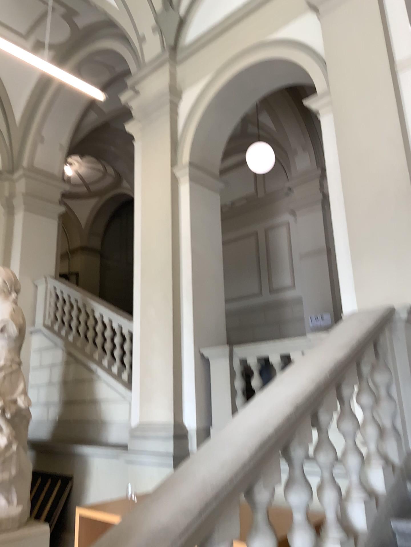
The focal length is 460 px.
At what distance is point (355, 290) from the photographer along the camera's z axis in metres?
3.70

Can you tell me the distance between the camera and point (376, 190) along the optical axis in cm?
365

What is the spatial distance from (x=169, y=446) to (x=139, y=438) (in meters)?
0.38

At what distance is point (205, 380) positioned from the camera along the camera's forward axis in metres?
4.91

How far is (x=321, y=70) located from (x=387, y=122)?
105cm

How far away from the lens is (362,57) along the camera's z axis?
397cm

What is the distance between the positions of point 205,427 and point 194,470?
338cm

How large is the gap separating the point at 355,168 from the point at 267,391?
249 cm

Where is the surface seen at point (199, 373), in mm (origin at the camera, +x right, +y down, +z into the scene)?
(-59, 1145, 4922)

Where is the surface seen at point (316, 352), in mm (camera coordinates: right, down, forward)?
(577, 437, 2352)

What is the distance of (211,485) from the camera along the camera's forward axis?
143 cm

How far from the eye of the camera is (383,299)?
11.3ft

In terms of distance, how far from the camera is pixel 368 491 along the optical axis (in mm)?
2348

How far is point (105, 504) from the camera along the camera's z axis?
321 centimetres

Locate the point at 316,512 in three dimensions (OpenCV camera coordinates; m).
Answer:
(0.71, 1.56, 2.90)

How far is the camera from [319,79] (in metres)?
4.39

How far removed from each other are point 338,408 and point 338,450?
0.21 meters
